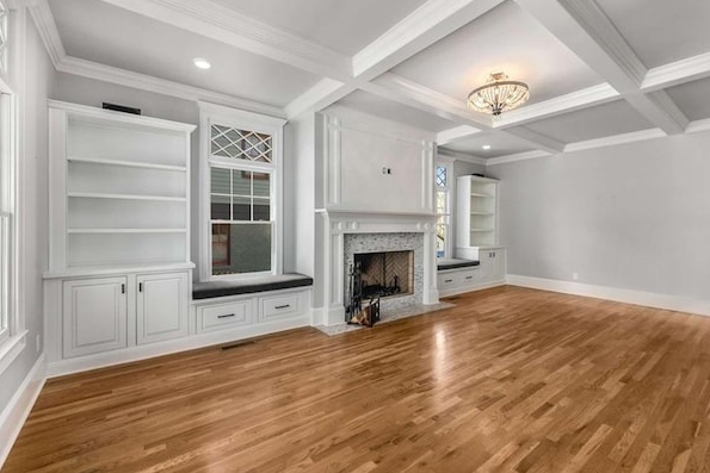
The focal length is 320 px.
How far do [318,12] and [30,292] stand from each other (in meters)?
2.91

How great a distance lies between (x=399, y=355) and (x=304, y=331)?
1.27 meters

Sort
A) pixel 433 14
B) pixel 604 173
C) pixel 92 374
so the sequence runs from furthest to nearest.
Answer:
pixel 604 173 → pixel 92 374 → pixel 433 14

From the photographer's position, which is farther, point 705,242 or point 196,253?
point 705,242

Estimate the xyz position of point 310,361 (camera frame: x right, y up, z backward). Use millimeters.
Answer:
(-416, -1185, -3067)

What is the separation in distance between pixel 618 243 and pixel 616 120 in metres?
2.12

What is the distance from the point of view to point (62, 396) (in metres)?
2.44

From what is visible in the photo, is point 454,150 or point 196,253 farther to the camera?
point 454,150

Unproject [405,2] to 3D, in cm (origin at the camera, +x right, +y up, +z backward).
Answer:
(35, 164, -223)

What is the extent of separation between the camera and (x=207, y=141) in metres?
3.74

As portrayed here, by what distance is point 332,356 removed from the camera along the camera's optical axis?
10.4 ft

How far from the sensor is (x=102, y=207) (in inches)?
125

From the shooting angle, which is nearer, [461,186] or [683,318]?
[683,318]

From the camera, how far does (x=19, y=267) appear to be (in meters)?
2.12

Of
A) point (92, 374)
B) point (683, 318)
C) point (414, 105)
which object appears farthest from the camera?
point (683, 318)

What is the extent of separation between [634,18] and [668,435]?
2901mm

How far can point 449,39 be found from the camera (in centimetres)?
265

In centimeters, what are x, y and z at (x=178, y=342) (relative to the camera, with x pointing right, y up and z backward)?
(-178, -107, -328)

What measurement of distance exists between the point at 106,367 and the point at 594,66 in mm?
5077

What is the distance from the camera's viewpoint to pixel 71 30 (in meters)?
2.52

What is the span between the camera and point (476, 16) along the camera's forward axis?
7.13 feet

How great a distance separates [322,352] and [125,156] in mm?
2814

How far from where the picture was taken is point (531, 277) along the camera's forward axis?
6591mm
